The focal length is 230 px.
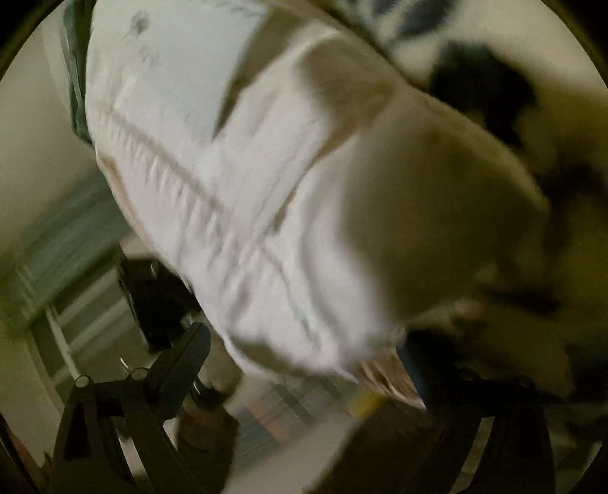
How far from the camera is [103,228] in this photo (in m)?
1.450

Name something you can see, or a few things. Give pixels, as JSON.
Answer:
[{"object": "floor", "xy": [265, 425]}, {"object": "window", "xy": [76, 304]}, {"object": "pants", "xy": [236, 182]}]

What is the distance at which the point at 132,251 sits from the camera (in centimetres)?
161.7

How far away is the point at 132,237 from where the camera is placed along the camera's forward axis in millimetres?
1597
